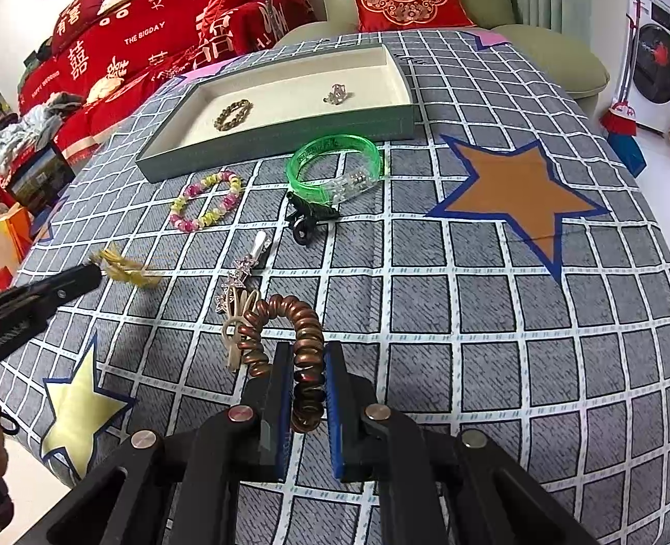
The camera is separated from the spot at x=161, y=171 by 29 centimetres.
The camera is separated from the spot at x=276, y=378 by 9 centimetres.
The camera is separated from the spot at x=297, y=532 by 12 centimetres.
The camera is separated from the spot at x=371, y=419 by 7 centimetres.
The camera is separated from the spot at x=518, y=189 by 21 centimetres.
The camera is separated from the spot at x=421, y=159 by 24 centimetres.
